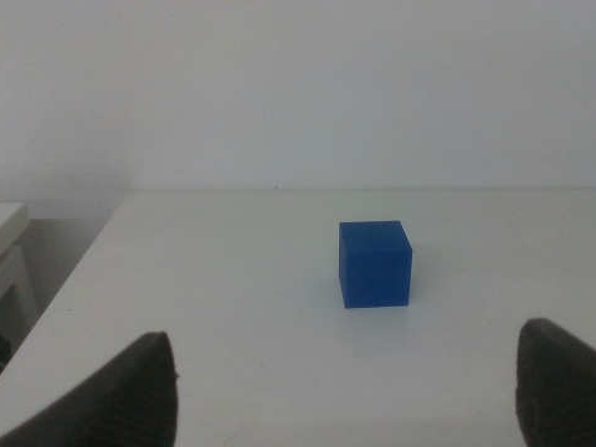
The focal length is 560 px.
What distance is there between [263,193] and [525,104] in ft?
1.002

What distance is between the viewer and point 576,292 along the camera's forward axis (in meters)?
0.442

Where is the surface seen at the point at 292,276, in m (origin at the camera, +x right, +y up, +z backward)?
(-0.005, -0.045, -0.484)

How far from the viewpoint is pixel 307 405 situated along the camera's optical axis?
345mm

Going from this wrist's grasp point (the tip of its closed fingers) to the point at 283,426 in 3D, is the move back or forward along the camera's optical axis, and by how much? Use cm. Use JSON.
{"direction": "forward", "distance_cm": 21.3}

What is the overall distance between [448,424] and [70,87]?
511 millimetres

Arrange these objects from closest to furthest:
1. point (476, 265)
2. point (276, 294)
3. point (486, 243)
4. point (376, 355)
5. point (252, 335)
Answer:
point (376, 355) → point (252, 335) → point (276, 294) → point (476, 265) → point (486, 243)

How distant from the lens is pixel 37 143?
647 millimetres

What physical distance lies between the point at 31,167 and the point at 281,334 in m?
0.407

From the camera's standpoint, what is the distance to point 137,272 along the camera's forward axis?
50.1cm

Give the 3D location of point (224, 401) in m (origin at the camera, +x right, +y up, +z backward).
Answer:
(-0.045, -0.110, -0.352)

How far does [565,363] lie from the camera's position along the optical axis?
0.305 ft

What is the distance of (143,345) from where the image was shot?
10.9 cm

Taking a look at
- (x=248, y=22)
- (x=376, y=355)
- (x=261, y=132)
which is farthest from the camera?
(x=261, y=132)

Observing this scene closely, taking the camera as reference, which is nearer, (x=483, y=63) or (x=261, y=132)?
(x=483, y=63)

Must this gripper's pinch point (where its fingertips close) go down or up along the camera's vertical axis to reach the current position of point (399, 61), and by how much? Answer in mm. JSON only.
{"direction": "up", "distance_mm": 198}

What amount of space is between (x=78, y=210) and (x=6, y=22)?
211 mm

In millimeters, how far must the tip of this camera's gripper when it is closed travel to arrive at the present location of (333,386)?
252

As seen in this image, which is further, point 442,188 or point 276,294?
point 442,188

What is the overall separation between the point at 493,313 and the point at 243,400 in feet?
0.656

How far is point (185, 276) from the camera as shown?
1.610ft

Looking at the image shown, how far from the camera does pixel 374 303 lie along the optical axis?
0.433 m

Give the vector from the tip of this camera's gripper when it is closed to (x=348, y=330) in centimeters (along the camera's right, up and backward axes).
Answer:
(2.5, -5.0, -29.3)

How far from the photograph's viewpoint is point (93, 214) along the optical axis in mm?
683

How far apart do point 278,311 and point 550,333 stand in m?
0.345

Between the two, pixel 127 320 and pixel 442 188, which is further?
pixel 442 188

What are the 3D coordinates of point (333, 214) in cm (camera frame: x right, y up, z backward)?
(3.8, 1.0, -59.4)
